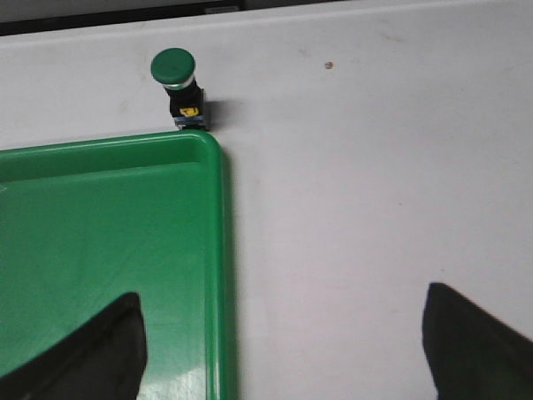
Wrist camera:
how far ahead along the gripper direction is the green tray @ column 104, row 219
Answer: about 261 millimeters
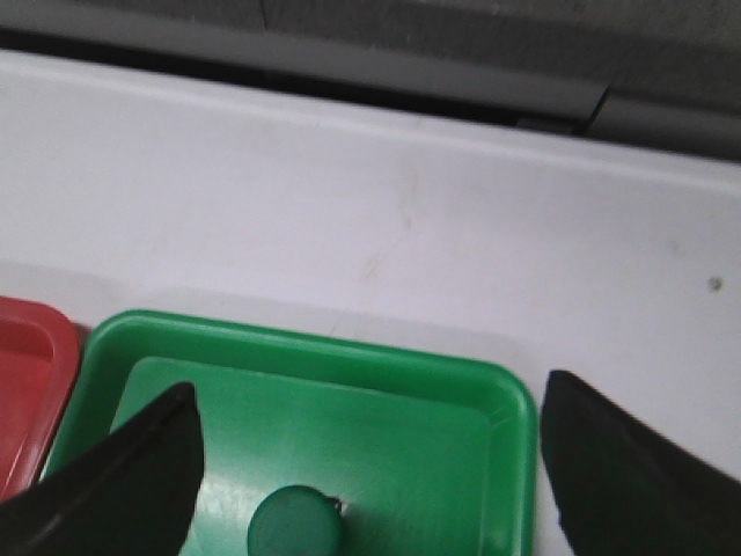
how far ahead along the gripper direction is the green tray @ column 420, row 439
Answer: about 165 millimeters
